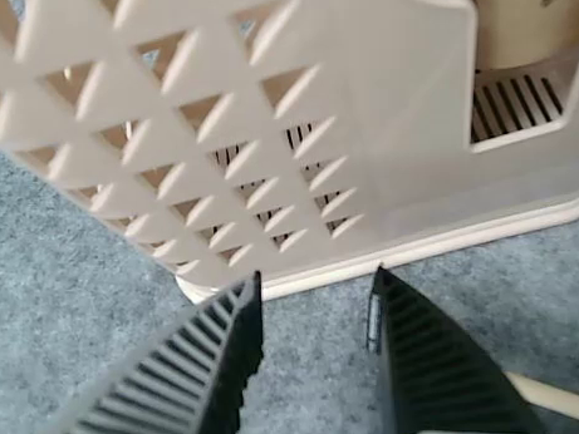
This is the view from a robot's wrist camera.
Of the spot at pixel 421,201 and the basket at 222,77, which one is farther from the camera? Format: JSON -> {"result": "spot at pixel 421,201"}
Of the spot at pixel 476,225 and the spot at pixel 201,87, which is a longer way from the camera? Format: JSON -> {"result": "spot at pixel 476,225"}
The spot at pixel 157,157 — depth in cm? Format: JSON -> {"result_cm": 11.4}
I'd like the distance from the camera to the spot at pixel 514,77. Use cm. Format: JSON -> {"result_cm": 16.2}
